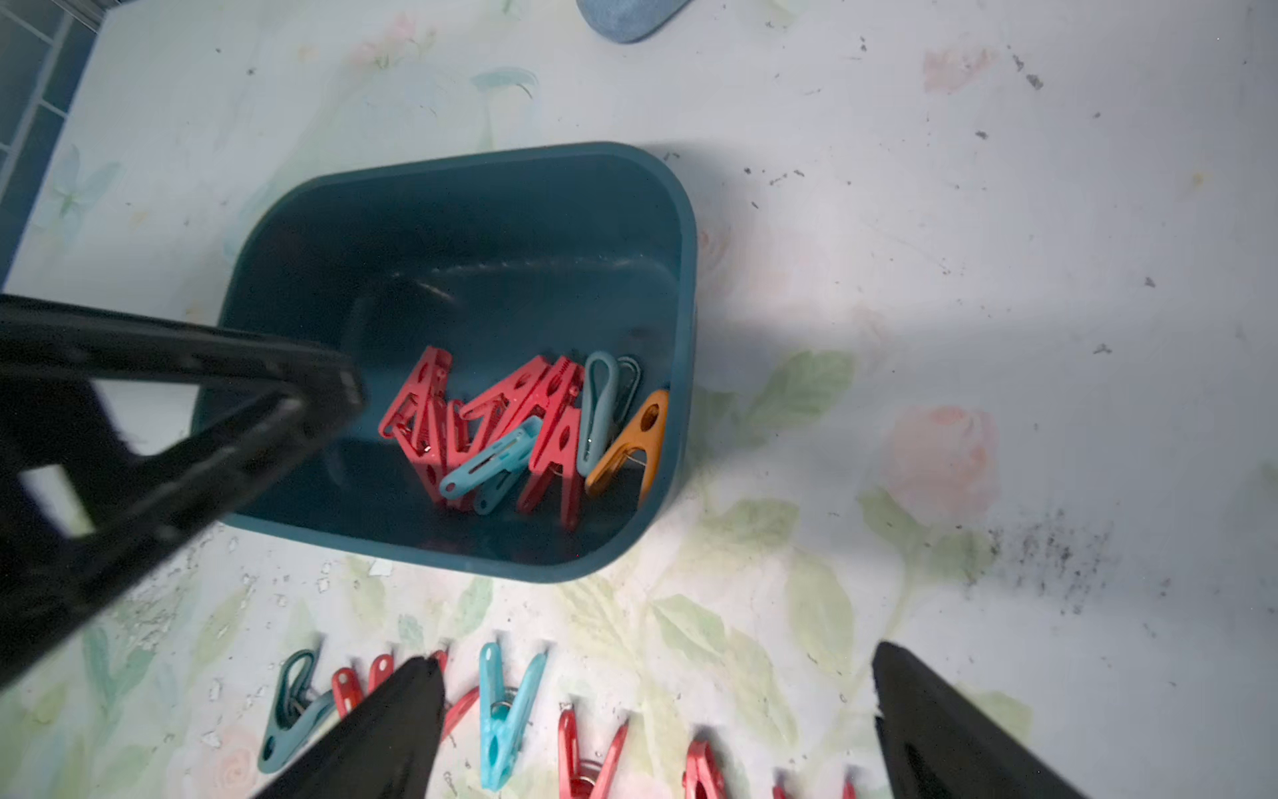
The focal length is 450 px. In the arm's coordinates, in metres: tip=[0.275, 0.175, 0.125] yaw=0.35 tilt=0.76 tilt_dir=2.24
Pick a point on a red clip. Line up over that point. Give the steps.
Red clip: pixel (556, 447)
Where the gripper would land: (721, 601)
Error right in the image ≈ -0.075 m
Error up in the image ≈ 0.065 m
Image right, in the arm's axes = (cos(yaw), sin(yaw)) = (cos(0.35), sin(0.35)) = (0.939, 0.343)
Image up, in the arm's axes = (-sin(yaw), cos(yaw)) = (-0.343, 0.939)
Move = error right × image right + error up × image up = -0.075 × (0.939, 0.343) + 0.065 × (-0.343, 0.939) = (-0.093, 0.035) m
Target = tip + move = (0.275, 0.175) + (-0.093, 0.035) = (0.182, 0.210) m
Distance to move = √((-0.093)² + 0.035²) = 0.099 m
Lined up before moving (within 0.02 m)? 0.099 ≥ 0.02, so no
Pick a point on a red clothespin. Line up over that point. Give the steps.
Red clothespin: pixel (703, 767)
Where the gripper would land: (721, 601)
Error right in the image ≈ -0.008 m
Error up in the image ≈ -0.058 m
Image right, in the arm's axes = (cos(yaw), sin(yaw)) = (cos(0.35), sin(0.35)) = (0.939, 0.343)
Image up, in the arm's axes = (-sin(yaw), cos(yaw)) = (-0.343, 0.939)
Move = error right × image right + error up × image up = -0.008 × (0.939, 0.343) + (-0.058) × (-0.343, 0.939) = (0.012, -0.057) m
Target = tip + move = (0.275, 0.175) + (0.012, -0.057) = (0.287, 0.118) m
Distance to move = √(0.012² + (-0.057)²) = 0.058 m
Lined up before moving (within 0.02 m)? 0.058 ≥ 0.02, so no
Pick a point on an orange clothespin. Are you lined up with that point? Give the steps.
Orange clothespin: pixel (641, 437)
Where the gripper would land: (721, 601)
Error right in the image ≈ -0.030 m
Error up in the image ≈ 0.066 m
Image right, in the arm's axes = (cos(yaw), sin(yaw)) = (cos(0.35), sin(0.35)) = (0.939, 0.343)
Image up, in the arm's axes = (-sin(yaw), cos(yaw)) = (-0.343, 0.939)
Move = error right × image right + error up × image up = -0.030 × (0.939, 0.343) + 0.066 × (-0.343, 0.939) = (-0.051, 0.052) m
Target = tip + move = (0.275, 0.175) + (-0.051, 0.052) = (0.224, 0.227) m
Distance to move = √((-0.051)² + 0.052²) = 0.073 m
Lined up (within 0.02 m)? 0.073 ≥ 0.02, so no
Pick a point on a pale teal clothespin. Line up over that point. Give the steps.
Pale teal clothespin: pixel (503, 717)
Where the gripper would land: (721, 601)
Error right in the image ≈ -0.102 m
Error up in the image ≈ -0.051 m
Image right, in the arm's axes = (cos(yaw), sin(yaw)) = (cos(0.35), sin(0.35)) = (0.939, 0.343)
Image up, in the arm's axes = (-sin(yaw), cos(yaw)) = (-0.343, 0.939)
Move = error right × image right + error up × image up = -0.102 × (0.939, 0.343) + (-0.051) × (-0.343, 0.939) = (-0.078, -0.083) m
Target = tip + move = (0.275, 0.175) + (-0.078, -0.083) = (0.197, 0.092) m
Distance to move = √((-0.078)² + (-0.083)²) = 0.114 m
Lined up before moving (within 0.02 m)? 0.114 ≥ 0.02, so no
